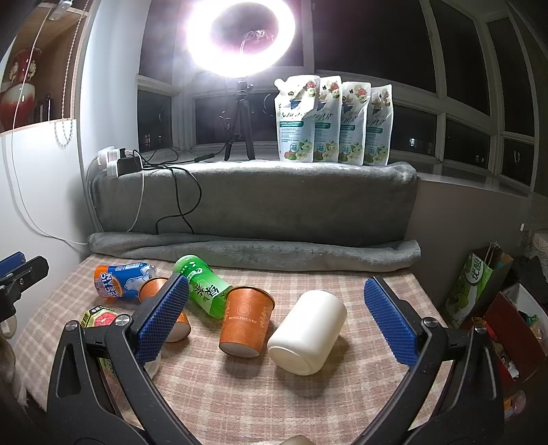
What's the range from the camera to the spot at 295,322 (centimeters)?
about 21.8 cm
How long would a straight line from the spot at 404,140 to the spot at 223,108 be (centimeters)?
about 109.7 cm
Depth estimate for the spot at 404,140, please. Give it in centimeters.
about 105.3 cm
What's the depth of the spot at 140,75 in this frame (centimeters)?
about 59.5 cm
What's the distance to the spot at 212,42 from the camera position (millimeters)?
about 375 mm
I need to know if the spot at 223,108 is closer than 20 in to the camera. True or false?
false
